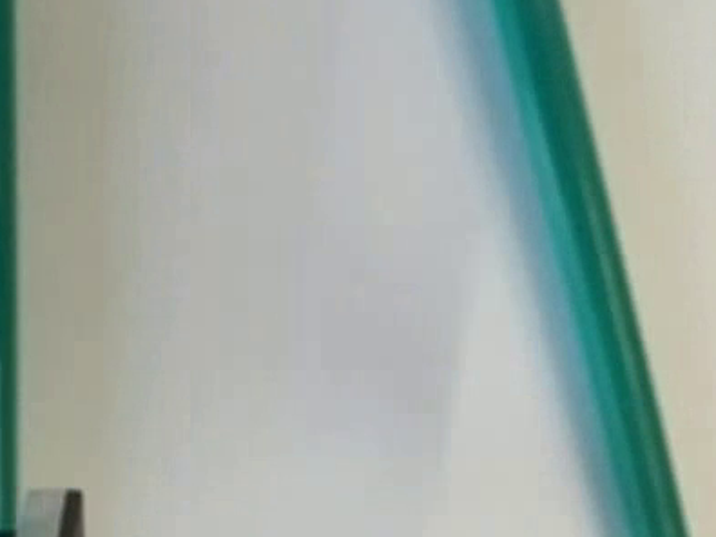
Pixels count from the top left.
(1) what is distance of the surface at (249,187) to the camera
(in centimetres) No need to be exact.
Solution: 17 centimetres
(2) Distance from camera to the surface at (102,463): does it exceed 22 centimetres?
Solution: nope
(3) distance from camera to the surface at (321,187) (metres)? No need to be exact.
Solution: 0.18 metres
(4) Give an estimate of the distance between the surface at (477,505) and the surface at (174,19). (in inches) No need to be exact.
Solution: 3 inches
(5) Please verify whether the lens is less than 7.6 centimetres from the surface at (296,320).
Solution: nope
